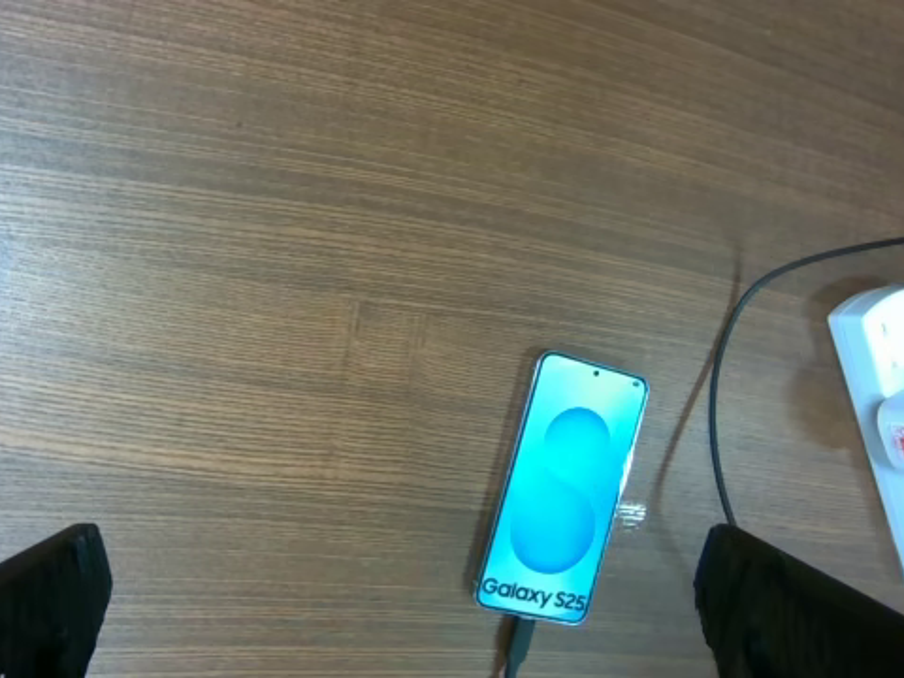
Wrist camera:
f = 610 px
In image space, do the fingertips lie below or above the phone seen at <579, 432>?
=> below
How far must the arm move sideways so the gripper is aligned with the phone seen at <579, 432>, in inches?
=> 3.7 to the right
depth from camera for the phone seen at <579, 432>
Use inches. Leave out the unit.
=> 13.4
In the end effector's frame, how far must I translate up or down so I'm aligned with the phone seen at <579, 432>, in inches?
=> 4.9 down
